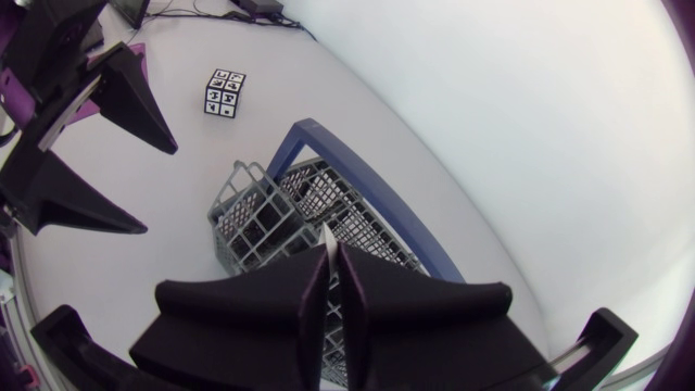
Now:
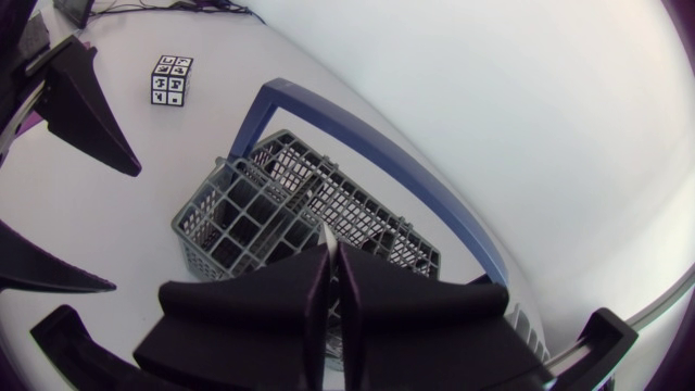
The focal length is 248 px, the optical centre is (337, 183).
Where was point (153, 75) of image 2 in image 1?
[208, 88]
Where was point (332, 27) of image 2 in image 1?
[379, 51]
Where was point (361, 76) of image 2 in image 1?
[403, 101]
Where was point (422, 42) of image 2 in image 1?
[463, 73]
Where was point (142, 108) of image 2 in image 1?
[196, 115]
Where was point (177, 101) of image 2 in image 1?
[229, 113]
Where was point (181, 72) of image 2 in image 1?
[234, 87]
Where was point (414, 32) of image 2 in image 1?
[455, 61]
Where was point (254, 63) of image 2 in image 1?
[303, 81]
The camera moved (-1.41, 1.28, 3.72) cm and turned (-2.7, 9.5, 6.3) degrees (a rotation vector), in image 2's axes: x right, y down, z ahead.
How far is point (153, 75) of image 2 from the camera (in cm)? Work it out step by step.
In image 1: (208, 88)
Lens distortion: too large to triangulate
Estimated depth ≈ 26.5 cm
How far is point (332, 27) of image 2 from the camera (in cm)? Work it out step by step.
In image 1: (379, 51)
Lens distortion: too large to triangulate
Estimated depth ≈ 56.7 cm
